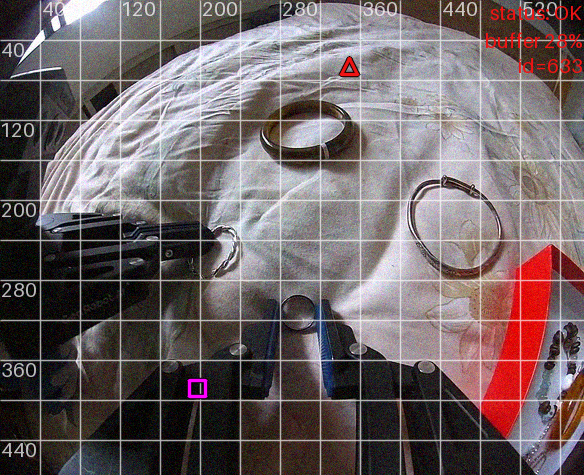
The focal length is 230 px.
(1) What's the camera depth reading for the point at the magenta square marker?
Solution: I'd estimate 6.3 centimetres.
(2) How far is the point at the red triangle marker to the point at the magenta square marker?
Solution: I get 31.6 centimetres.
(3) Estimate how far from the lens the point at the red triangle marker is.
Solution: 20.0 centimetres or so.
